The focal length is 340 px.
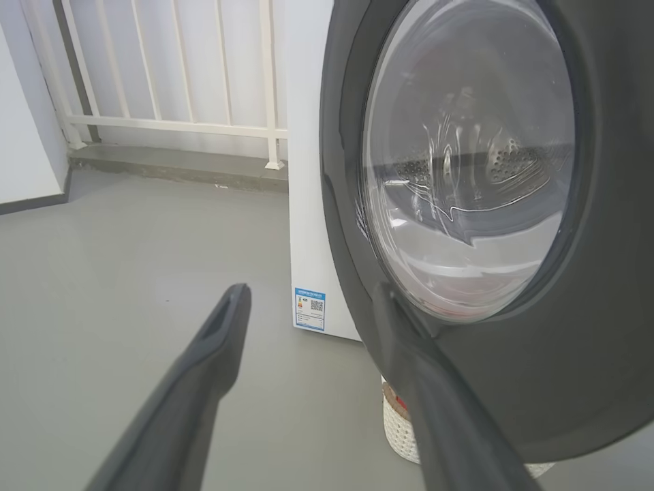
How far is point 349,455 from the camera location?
54.5 centimetres

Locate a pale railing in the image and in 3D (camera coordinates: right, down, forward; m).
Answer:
(182, 67), at (-0.589, -0.726, 1.296)

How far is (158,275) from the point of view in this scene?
0.94 meters

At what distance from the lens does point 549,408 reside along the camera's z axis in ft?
0.72

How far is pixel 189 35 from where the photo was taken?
3.998 ft

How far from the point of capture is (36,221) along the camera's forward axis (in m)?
1.21

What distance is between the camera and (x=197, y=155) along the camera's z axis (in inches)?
60.28

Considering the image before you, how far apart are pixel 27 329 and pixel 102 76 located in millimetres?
1197

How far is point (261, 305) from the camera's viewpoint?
853 mm

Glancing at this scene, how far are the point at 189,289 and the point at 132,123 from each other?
1042mm

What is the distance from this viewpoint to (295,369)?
69.1 centimetres

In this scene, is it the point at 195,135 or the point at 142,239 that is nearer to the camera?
the point at 142,239

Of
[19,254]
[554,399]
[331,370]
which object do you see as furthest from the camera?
[19,254]

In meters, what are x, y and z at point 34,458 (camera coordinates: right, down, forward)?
(-0.477, 0.350, 0.505)

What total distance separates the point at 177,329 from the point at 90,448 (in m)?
0.28

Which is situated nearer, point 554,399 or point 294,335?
point 554,399

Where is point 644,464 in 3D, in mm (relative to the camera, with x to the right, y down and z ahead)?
(516, 356, 535)

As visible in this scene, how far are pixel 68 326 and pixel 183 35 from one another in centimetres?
111.6

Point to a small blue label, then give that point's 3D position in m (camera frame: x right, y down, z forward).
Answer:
(308, 309), at (-0.038, 0.138, 0.715)
